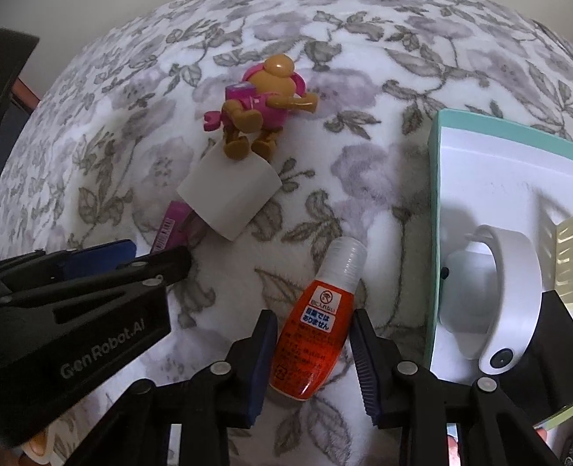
Query: How big is the depth gap between point (83, 169) and the teal-rimmed white tray @ (482, 165)?
A: 9.2 cm
B: 4.3 cm
C: 41.4 cm
D: 19.5 cm
Result: A
Query: How big is the depth gap between point (381, 21) and point (256, 170)?
A: 5.7 cm
B: 2.9 cm
Result: A
Query: How big is the depth gap between point (212, 340) and point (503, 328)?
A: 11.9 cm
B: 19.8 cm
C: 33.0 cm
D: 7.1 cm
Result: D
Query: Compute the depth of point (248, 376) in camera coordinates.
A: 20.3 cm
B: 12.2 cm
C: 7.4 cm
Result: C
Query: The teal-rimmed white tray @ (482, 165) and point (83, 169): distance?
A: 33.9 cm
B: 56.1 cm
Result: A
Query: Say the depth of point (466, 398).
A: 2.5 cm
B: 5.5 cm
Result: B
